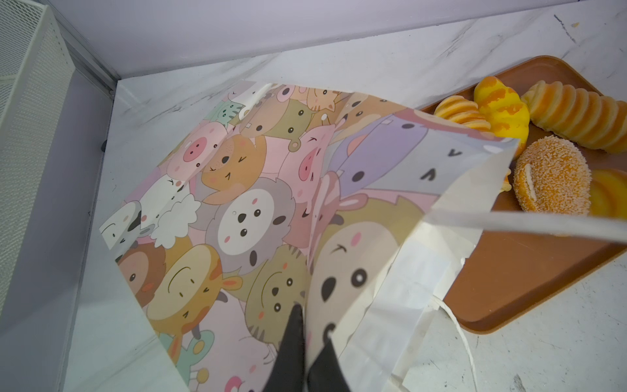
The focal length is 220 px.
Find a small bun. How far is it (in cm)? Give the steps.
Pixel: (552, 174)
Endpoints: (551, 212), (554, 135)
Size in the image = sqrt((554 - 551)^2 + (212 - 135)^2) = 77 px
Real size: about 9.5 cm
Distance = focal length * real size / size in the image = 220 * 9.5 / 77 = 27.1 cm
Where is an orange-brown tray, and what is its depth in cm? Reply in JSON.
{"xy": [519, 268], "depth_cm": 27.1}
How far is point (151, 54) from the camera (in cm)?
41.6
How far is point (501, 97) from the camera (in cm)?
31.0
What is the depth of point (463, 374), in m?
0.243
